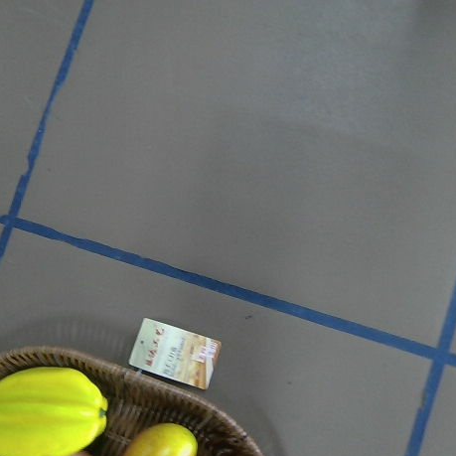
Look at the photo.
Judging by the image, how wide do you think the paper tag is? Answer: 1.6 in
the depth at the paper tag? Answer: 15.5 in
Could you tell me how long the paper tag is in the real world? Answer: 2.8 in
